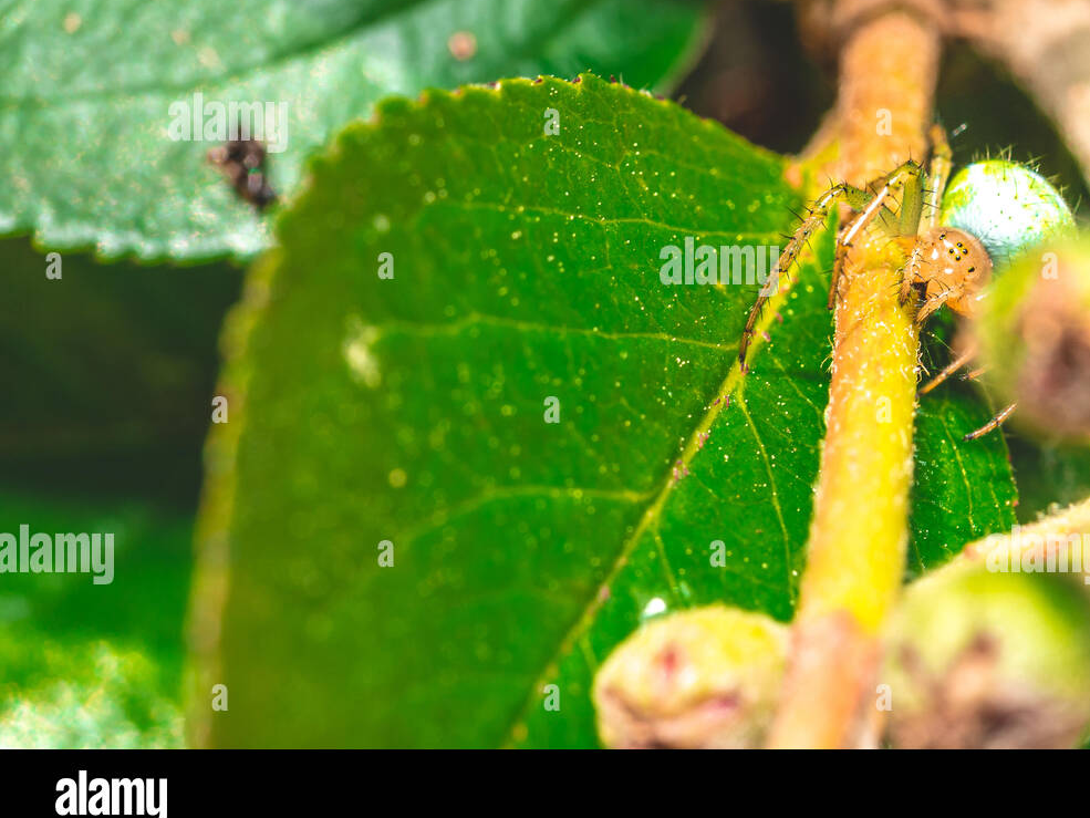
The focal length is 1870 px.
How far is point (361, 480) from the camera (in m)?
0.05
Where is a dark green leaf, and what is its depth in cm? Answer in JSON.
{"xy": [484, 439], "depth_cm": 5.3}
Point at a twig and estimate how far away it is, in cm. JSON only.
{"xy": [862, 403], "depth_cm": 5.5}
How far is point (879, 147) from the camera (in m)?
0.07
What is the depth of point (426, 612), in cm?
5.1
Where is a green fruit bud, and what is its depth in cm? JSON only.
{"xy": [997, 660], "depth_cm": 4.5}
